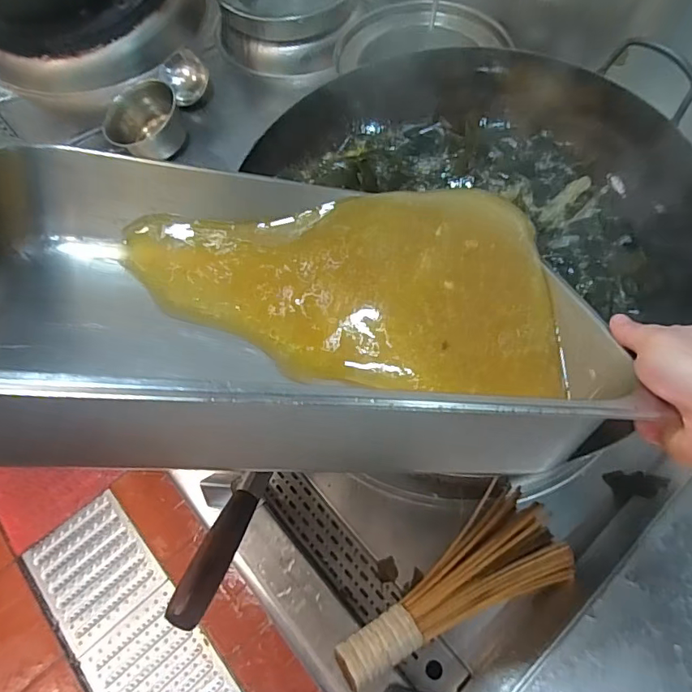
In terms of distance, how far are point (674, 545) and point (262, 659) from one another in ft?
3.41

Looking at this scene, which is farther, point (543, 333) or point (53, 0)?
point (53, 0)

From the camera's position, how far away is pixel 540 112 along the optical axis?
691 millimetres

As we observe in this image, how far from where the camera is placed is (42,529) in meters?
1.44

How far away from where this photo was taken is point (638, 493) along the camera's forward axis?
0.66 meters

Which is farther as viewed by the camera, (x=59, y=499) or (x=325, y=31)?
(x=59, y=499)

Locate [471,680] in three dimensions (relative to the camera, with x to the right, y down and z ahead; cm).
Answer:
(14.9, 39.9, 59.2)

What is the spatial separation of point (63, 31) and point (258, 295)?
97.7 cm

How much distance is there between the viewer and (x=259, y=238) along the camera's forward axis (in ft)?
1.62

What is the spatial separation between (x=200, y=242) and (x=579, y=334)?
36.6 centimetres

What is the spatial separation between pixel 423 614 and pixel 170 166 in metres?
0.55

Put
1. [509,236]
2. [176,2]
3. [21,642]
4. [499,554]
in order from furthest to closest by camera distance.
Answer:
[21,642]
[176,2]
[499,554]
[509,236]

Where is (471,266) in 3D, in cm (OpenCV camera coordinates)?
(12.1, -7.7, 47.7)

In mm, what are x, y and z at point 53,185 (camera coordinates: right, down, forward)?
(-263, -144, 433)

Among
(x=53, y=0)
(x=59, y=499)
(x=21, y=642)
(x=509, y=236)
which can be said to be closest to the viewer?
(x=509, y=236)

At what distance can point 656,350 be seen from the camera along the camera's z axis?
0.33 metres

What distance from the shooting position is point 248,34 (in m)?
1.06

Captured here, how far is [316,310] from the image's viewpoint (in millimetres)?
455

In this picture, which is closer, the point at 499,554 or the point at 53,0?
the point at 499,554

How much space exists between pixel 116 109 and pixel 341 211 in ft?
2.34

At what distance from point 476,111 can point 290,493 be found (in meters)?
0.61

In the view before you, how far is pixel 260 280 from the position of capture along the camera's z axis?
474mm

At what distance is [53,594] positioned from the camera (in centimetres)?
134.6
